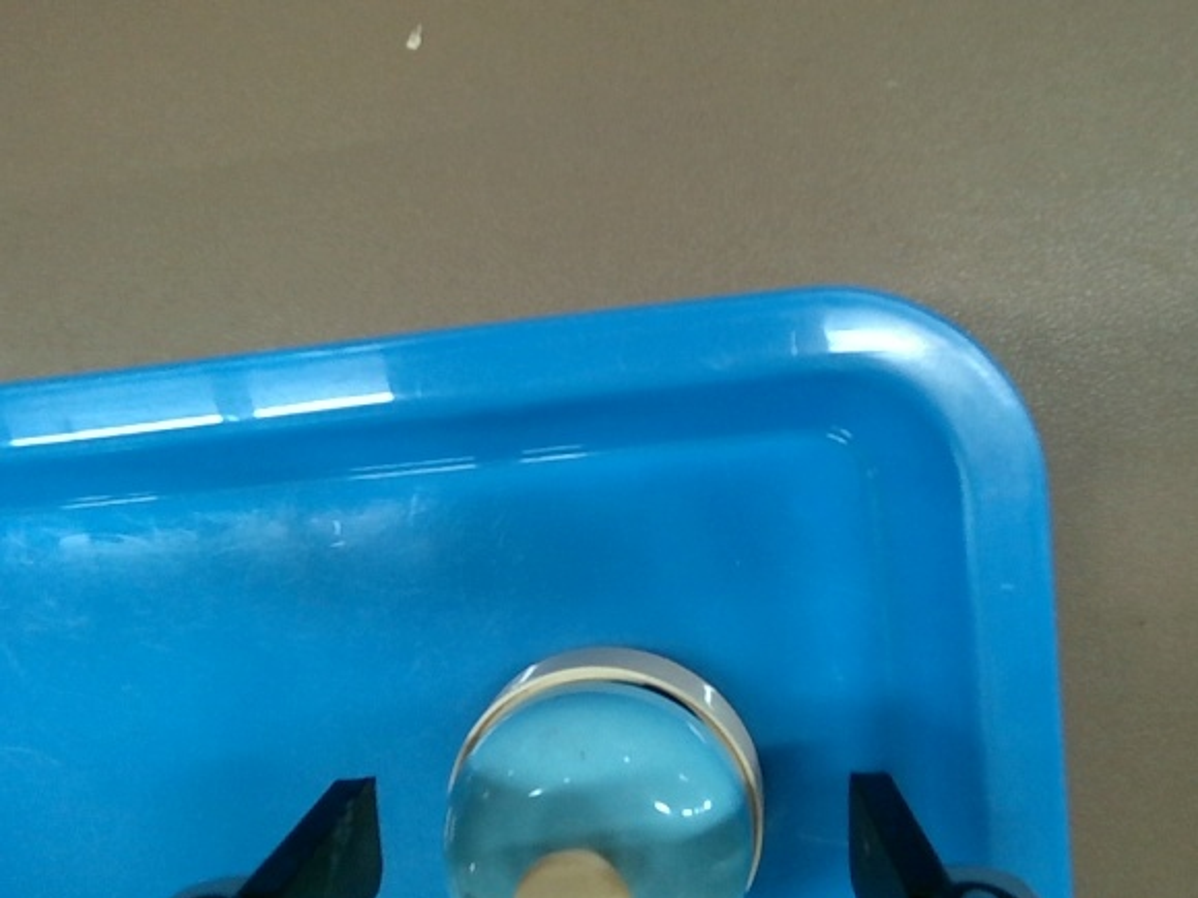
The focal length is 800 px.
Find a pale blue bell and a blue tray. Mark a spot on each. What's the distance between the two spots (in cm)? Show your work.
Pale blue bell: at (604, 822), depth ≈ 13.5 cm
Blue tray: at (620, 351), depth ≈ 13.4 cm
Gap in the image plane ≈ 8.0 cm
Depth gap = 13.5 - 13.4 = 0.1 cm
Straight-line distance = √(gap in the image plane² + depth gap²) = √(8.0² + 0.1²) = 8.0 cm
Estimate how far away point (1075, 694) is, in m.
0.165
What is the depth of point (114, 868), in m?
0.185
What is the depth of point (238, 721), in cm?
17.9
